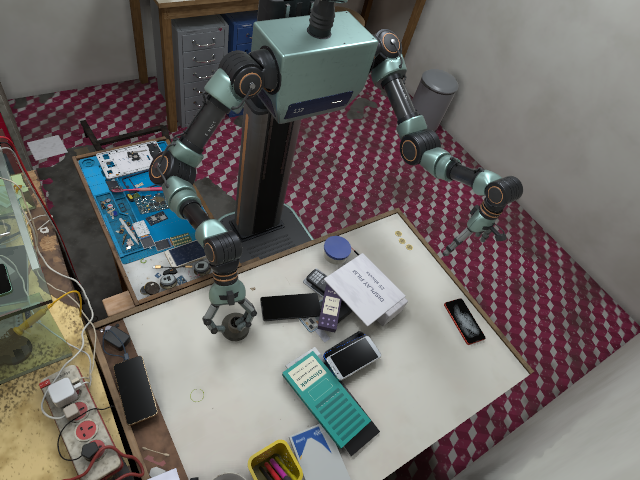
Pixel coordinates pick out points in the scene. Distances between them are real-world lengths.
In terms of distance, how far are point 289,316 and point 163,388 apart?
15.03 inches

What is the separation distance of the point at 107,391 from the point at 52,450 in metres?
0.491

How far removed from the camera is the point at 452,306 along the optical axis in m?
1.477

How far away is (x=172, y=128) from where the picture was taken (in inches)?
108.25

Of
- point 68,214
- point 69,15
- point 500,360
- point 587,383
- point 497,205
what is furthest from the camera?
point 69,15

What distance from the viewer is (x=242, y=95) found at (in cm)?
120.5

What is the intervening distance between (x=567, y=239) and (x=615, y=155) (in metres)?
0.585

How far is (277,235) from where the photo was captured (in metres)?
2.154

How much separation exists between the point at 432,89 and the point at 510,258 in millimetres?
1171

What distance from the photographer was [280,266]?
1.449 m

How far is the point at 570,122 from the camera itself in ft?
8.372

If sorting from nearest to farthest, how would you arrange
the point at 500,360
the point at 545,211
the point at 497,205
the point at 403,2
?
the point at 497,205 < the point at 500,360 < the point at 545,211 < the point at 403,2

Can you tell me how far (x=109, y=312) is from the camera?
1.275 m

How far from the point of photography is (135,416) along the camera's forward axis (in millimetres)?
1086

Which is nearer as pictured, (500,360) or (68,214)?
(500,360)

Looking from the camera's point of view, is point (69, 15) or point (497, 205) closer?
point (497, 205)

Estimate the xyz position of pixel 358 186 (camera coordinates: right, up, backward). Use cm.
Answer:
(23.3, 32.4, -281.3)

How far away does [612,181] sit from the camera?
2.464 meters

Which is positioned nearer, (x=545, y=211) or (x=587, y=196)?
(x=587, y=196)

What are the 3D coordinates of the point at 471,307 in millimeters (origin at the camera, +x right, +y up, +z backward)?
(490, -218, -1500)

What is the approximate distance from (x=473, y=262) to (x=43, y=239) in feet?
6.945

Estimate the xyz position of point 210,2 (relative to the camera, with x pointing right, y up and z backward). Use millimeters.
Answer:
(-531, 1152, -2249)

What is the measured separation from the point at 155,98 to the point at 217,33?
28.04 inches
